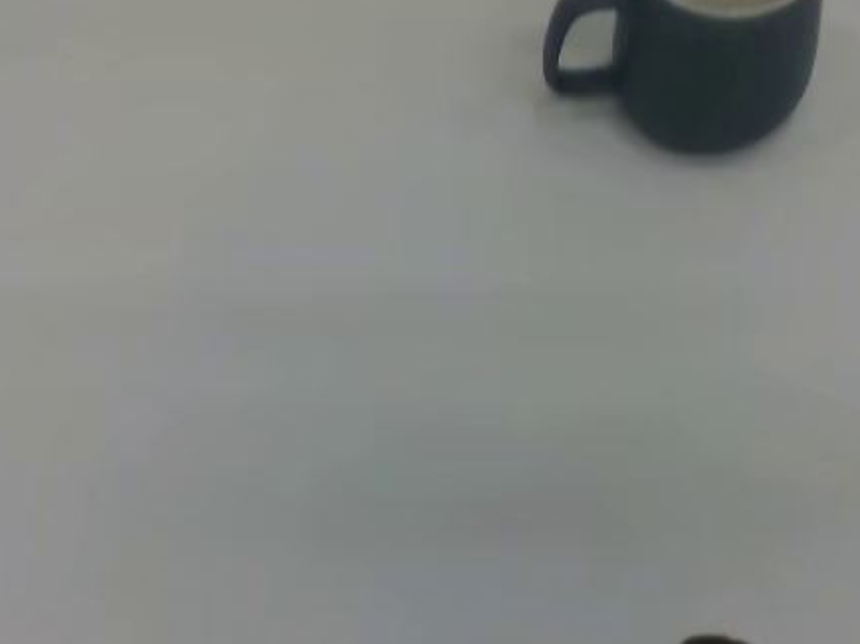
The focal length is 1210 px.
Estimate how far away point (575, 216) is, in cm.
57.1
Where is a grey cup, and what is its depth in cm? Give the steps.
Pixel: (708, 34)
Endpoints: (543, 54), (815, 54)
Size in the image = 815 - 543 = 272 px
Actual size ~ 12.4 cm
Depth = focal length * actual size / size in the image = 1210 * 12.4 / 272 = 55.2 cm
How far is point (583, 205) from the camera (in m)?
0.573
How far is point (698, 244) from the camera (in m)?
0.562
